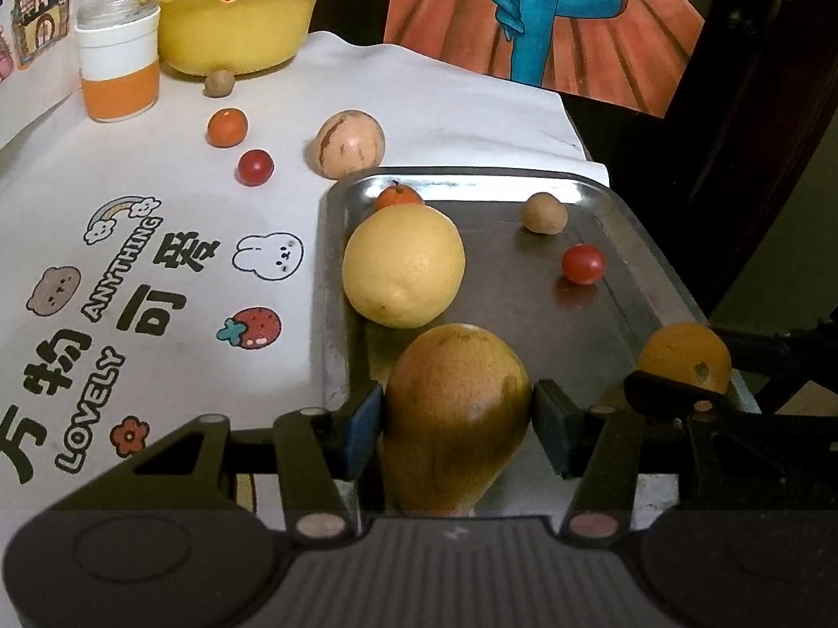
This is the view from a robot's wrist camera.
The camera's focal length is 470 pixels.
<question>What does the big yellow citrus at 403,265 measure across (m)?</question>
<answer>0.054 metres</answer>
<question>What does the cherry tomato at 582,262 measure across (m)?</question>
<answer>0.026 metres</answer>
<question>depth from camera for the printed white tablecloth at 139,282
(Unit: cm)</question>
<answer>20.6 centimetres</answer>
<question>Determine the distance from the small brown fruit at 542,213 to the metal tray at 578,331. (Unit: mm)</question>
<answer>82 millimetres</answer>
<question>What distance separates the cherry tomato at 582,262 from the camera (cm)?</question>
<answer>25.7 centimetres</answer>
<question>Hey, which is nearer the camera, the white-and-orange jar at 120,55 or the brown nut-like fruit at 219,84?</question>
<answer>The white-and-orange jar</answer>
